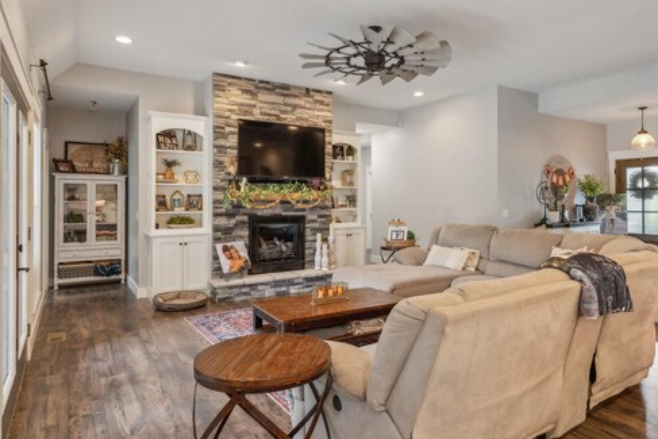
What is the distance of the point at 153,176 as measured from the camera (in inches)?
238

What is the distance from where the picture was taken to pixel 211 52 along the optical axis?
516cm

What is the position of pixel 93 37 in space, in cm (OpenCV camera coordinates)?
(-243, -191, 483)

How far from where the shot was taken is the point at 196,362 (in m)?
2.00

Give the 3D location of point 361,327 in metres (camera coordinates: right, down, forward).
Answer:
(0.28, 0.90, 3.79)

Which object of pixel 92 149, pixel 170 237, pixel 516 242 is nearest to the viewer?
pixel 516 242

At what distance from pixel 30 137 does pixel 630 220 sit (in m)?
8.89

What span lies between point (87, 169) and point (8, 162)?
13.8 feet

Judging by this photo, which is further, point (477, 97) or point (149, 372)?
point (477, 97)

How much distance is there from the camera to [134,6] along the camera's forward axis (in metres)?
4.01

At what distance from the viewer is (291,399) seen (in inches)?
102

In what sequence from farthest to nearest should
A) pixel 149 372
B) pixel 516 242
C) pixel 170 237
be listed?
pixel 170 237 → pixel 516 242 → pixel 149 372

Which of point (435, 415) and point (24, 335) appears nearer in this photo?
point (435, 415)

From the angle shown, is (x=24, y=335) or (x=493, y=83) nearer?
(x=24, y=335)

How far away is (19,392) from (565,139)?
24.7ft

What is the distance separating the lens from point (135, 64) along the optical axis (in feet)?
18.9

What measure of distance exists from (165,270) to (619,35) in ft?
19.4

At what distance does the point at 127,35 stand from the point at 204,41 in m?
0.76

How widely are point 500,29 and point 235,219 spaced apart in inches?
160

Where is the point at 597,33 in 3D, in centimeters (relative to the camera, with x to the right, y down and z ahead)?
(269, -186, 421)

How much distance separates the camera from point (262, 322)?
414 cm

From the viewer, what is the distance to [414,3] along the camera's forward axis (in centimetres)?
371

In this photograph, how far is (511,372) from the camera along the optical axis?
2016 millimetres
